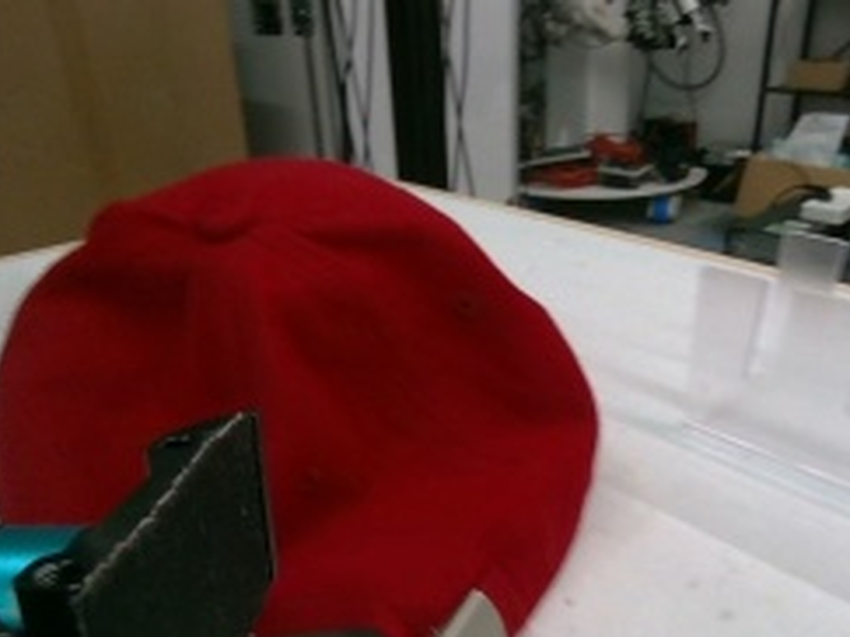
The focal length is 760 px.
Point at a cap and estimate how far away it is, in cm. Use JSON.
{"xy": [320, 376], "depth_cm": 20.0}
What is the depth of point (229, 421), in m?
0.088
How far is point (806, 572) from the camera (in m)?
0.231
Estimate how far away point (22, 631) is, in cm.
6.4
